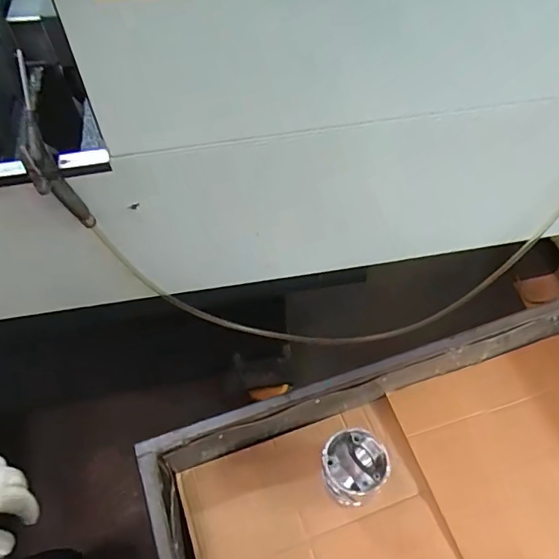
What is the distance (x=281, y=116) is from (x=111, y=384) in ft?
3.095

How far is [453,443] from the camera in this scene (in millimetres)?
739

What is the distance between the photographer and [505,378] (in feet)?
2.572

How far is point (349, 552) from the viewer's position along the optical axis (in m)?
0.654

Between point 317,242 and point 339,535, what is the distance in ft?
1.452

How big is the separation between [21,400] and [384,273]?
1.110m

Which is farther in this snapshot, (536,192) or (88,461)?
(88,461)

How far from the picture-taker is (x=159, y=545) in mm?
586

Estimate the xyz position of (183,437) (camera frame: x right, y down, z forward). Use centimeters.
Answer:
(-13.4, 22.2, 66.9)

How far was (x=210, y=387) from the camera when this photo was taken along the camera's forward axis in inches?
58.49

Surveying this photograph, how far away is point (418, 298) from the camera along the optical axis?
3.118ft

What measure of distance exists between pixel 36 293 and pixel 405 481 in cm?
64.7

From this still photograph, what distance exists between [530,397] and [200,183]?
619 mm

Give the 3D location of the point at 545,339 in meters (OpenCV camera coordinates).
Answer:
(0.460, 0.104, 0.811)

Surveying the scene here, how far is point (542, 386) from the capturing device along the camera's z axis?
2.545 ft

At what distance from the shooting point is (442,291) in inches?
36.87

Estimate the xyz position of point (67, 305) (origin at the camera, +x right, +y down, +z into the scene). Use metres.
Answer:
(-0.353, 0.045, 0.822)

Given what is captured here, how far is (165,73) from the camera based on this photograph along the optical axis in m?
0.770

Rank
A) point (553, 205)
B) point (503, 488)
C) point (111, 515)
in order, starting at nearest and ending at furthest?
point (503, 488)
point (553, 205)
point (111, 515)

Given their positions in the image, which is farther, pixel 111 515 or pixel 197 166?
pixel 111 515

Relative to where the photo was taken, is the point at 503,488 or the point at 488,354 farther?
the point at 488,354

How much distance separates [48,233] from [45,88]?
19.49 inches

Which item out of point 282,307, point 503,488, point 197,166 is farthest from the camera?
point 282,307
